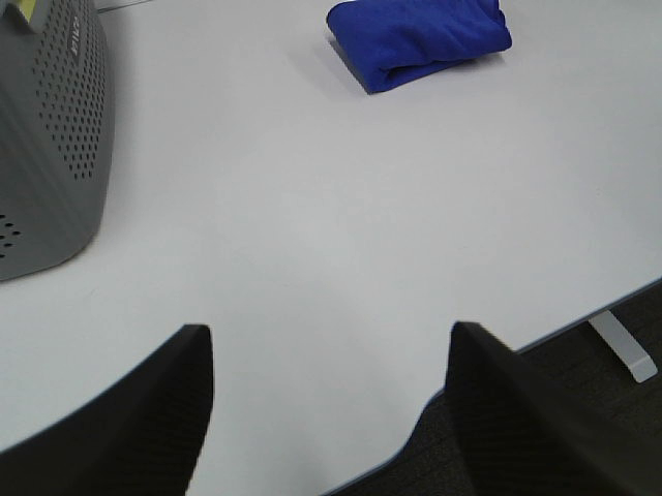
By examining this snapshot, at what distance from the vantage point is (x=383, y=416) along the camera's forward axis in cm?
34.6

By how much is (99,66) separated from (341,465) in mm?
405

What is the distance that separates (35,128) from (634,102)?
1.774 feet

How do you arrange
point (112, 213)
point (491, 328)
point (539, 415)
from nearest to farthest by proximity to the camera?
1. point (539, 415)
2. point (491, 328)
3. point (112, 213)

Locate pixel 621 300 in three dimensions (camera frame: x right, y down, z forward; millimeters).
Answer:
(231, 59, 407)

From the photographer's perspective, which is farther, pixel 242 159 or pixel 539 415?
pixel 242 159

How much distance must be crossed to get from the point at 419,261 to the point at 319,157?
0.14 m

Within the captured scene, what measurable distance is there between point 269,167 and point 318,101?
0.332 ft

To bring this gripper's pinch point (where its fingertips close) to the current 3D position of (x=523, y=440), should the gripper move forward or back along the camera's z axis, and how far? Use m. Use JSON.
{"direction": "back", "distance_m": 0.039}

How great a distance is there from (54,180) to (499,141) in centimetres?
38.4

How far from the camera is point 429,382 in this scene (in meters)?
0.36

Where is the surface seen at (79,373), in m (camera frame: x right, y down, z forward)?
(-0.177, 0.105, 0.364)

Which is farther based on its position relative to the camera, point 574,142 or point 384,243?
point 574,142

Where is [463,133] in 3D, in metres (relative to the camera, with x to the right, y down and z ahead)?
(0.132, -0.090, 0.501)

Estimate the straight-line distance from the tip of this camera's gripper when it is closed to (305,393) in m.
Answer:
0.25

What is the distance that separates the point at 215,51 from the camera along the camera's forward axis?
0.58 m

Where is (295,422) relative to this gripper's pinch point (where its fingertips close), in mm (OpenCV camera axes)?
(-23, 100, 223)

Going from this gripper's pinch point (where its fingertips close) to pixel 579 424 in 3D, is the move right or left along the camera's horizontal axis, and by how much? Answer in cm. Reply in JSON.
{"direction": "right", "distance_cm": 3.7}

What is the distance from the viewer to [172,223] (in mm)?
440

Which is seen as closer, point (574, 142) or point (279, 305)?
point (279, 305)

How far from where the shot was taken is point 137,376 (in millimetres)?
91

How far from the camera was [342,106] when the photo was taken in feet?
1.72

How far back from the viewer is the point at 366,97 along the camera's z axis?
1.747 feet

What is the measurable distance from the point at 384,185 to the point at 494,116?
0.15 m

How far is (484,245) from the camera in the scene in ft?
1.40

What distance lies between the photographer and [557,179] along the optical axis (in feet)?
1.53

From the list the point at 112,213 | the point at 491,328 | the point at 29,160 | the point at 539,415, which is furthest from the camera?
the point at 112,213
